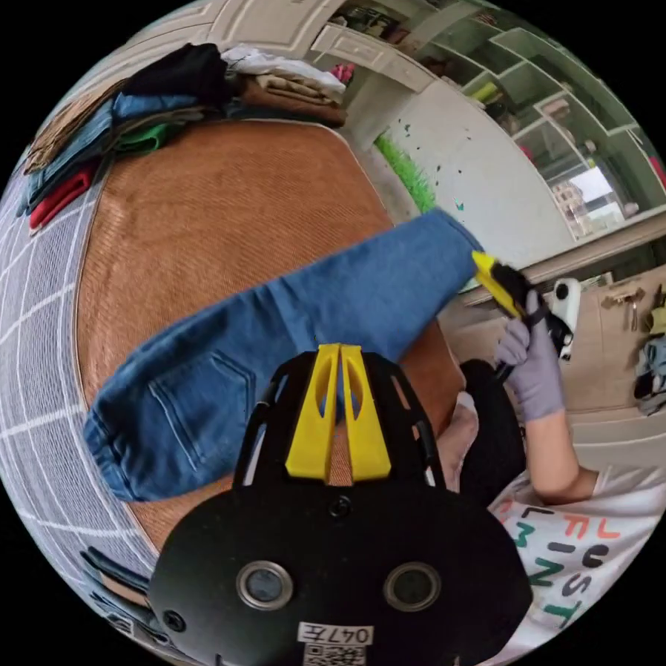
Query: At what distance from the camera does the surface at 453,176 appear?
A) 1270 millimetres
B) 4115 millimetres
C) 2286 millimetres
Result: A
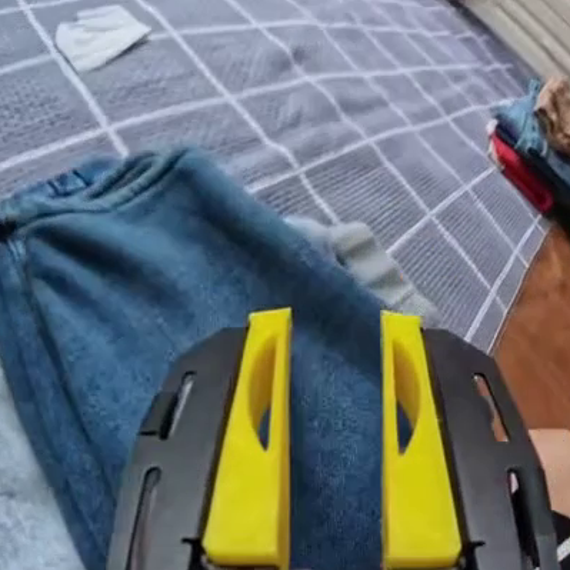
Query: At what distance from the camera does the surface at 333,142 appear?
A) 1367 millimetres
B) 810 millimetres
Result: B
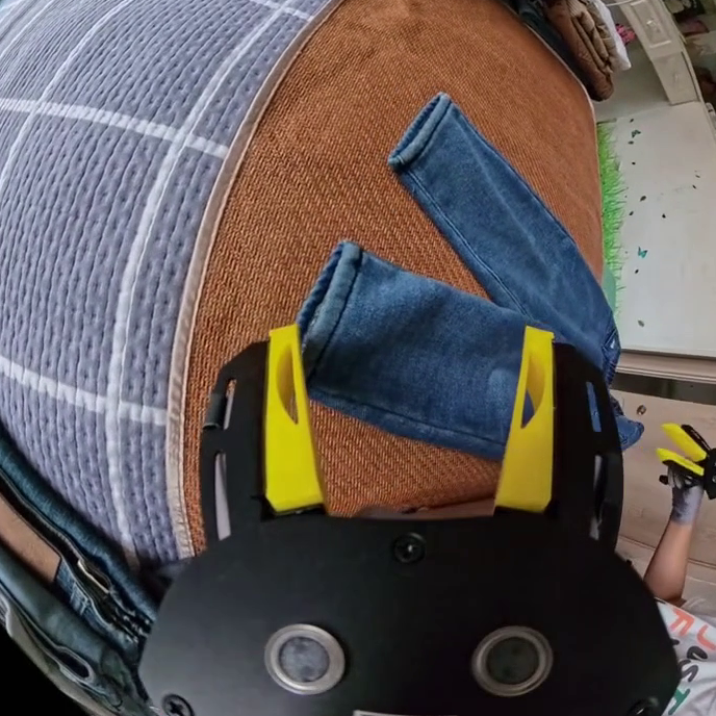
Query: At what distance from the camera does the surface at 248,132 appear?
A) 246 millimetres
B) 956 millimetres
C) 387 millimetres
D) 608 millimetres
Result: A
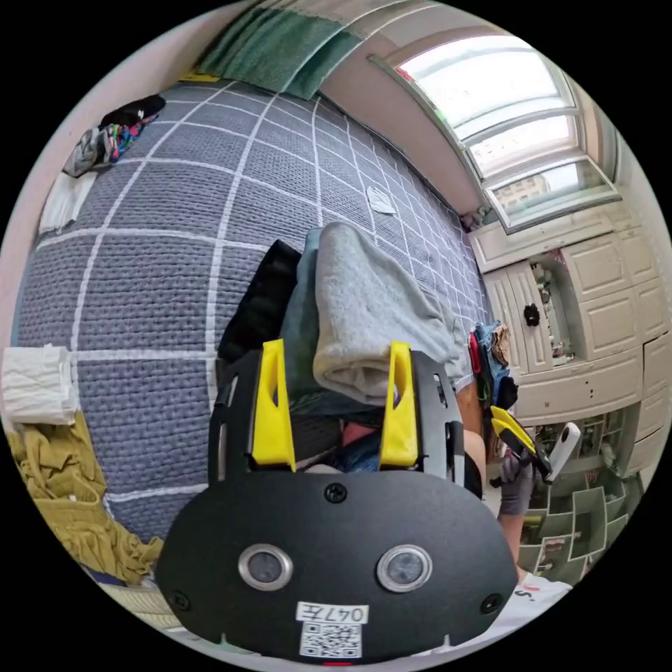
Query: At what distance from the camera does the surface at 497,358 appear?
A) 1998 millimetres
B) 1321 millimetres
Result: B
